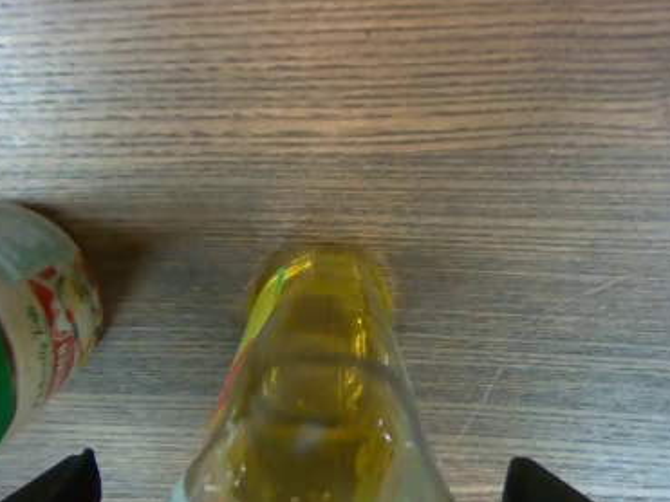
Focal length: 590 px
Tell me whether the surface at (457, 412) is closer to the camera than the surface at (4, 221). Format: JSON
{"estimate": false}
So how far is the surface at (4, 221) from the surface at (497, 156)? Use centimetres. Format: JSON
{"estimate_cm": 14.8}
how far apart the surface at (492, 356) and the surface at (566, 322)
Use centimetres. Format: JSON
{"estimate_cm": 2.6}
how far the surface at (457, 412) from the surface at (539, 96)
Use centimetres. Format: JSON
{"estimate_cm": 10.6}
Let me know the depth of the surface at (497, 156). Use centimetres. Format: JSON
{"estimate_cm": 18.5}
